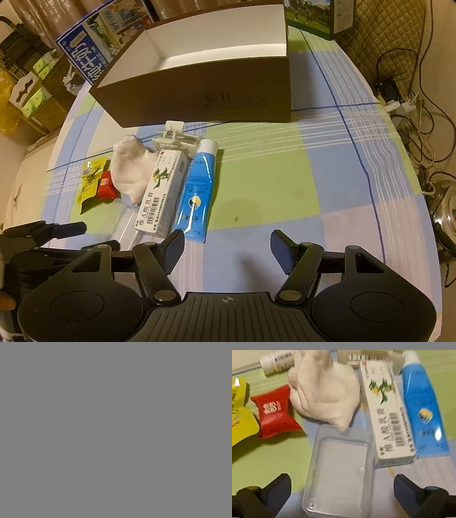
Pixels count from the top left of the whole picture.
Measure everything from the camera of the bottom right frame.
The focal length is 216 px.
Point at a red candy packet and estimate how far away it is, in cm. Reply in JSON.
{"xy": [275, 412], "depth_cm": 21.3}
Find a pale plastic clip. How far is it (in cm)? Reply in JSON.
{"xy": [369, 350], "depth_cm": 25.1}
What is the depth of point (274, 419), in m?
0.210
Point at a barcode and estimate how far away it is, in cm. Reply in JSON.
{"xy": [400, 431], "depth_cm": 21.0}
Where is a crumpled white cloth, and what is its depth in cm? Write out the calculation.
Position in the image: (323, 389)
Endpoints: (289, 370), (359, 399)
Apparent size = √((359 − 289)² + (399 − 370)²) = 76 px
Actual size ≈ 8.3 cm
Depth = focal length × actual size ÷ apparent size = 216 × 8.3 ÷ 76 = 23.6 cm
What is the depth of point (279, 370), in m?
0.265
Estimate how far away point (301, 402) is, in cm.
21.4
